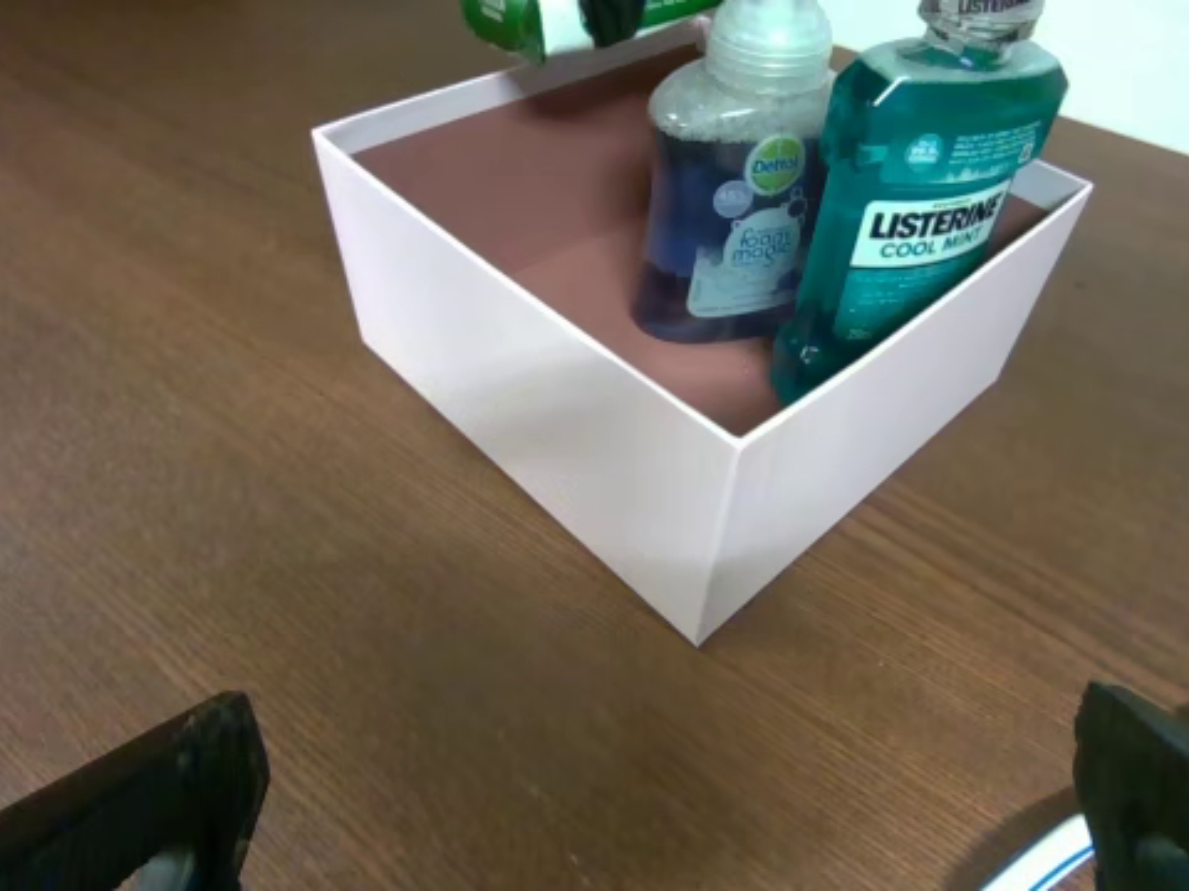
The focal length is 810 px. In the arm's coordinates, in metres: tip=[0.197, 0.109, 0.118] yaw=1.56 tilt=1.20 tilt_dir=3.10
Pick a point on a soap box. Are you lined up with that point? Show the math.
Soap box: at (697, 478)
Going straight down, the gripper lands: below the image
Gap right in the image ≈ 0.016 m
Gap up in the image ≈ 0.091 m
Image right, in the arm's axes = (cos(yaw), sin(yaw)) = (cos(1.56), sin(1.56)) = (0.011, 1.000)
Image up, in the arm's axes = (-sin(yaw), cos(yaw)) = (-1.000, 0.011)
Move = gap right · image right + gap up · image up = 0.016 · (0.011, 1.000) + 0.091 · (-1.000, 0.011) = (-0.091, 0.017) m
Goal = tip + move = (0.197, 0.109) + (-0.091, 0.017) = (0.106, 0.126) m
Distance to move = √((-0.091)² + 0.017²) = 0.093 m
Lined up (within 0.02 m)? 0.093 ≥ 0.02, so no
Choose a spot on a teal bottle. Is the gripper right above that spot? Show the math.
Teal bottle: at (949, 95)
Going straight down, the gripper lands: below the image
Gap right in the image ≈ 0.086 m
Gap up in the image ≈ 0.191 m
Image right, in the arm's axes = (cos(yaw), sin(yaw)) = (cos(1.56), sin(1.56)) = (0.011, 1.000)
Image up, in the arm's axes = (-sin(yaw), cos(yaw)) = (-1.000, 0.011)
Move = gap right · image right + gap up · image up = 0.086 · (0.011, 1.000) + 0.191 · (-1.000, 0.011) = (-0.190, 0.088) m
Goal = tip + move = (0.197, 0.109) + (-0.190, 0.088) = (0.007, 0.197) m
Distance to move = √((-0.190)² + 0.088²) = 0.209 m
Lined up (within 0.02 m)? 0.209 ≥ 0.02, so no
